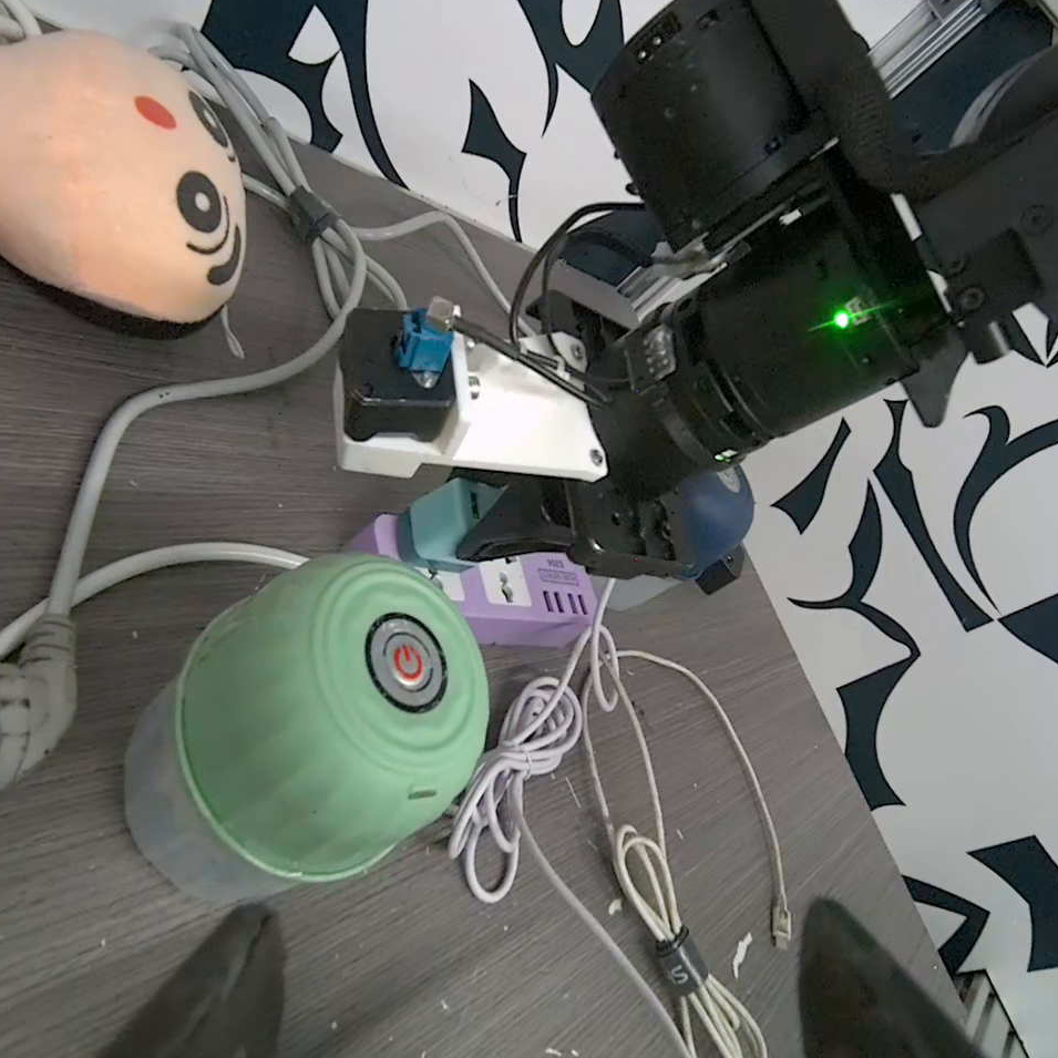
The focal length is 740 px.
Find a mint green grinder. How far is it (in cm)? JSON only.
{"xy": [328, 728], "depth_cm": 19.1}
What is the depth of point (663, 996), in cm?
38.8
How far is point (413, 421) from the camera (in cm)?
22.9
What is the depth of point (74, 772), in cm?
24.4
